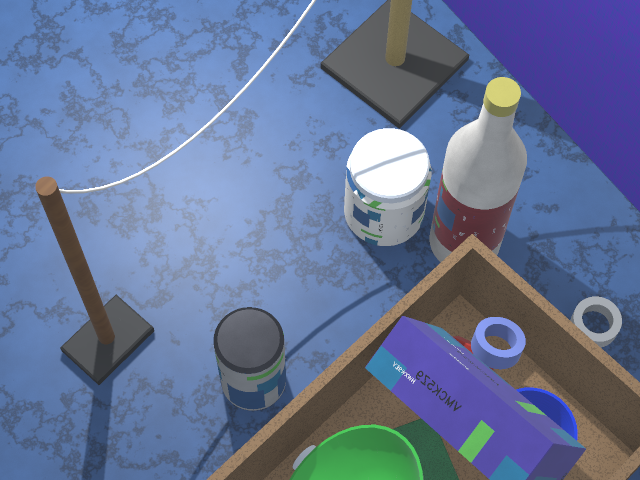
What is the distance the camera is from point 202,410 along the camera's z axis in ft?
4.27

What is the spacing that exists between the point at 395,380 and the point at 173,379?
10.31 inches

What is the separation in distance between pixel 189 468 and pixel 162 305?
176 millimetres

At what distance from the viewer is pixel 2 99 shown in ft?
4.77

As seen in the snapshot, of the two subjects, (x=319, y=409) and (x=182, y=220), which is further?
(x=182, y=220)

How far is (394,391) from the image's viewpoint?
1169 millimetres

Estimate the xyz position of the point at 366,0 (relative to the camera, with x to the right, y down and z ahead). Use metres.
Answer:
(0.054, -0.279, 1.513)

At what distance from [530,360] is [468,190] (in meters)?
0.22

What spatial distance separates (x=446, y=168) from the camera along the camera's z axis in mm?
1222

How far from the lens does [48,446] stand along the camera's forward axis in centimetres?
128.6

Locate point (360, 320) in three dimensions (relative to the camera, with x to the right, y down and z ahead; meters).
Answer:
(0.042, 0.083, 1.345)

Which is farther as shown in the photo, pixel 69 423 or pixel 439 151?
pixel 439 151

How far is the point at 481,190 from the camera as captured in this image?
1199 mm

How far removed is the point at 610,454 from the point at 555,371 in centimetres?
9.7

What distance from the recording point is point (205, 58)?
1.48 m

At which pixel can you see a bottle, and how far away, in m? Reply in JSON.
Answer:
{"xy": [480, 175], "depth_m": 1.188}

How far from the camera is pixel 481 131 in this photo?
115.6 centimetres

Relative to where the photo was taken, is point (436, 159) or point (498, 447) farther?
point (436, 159)
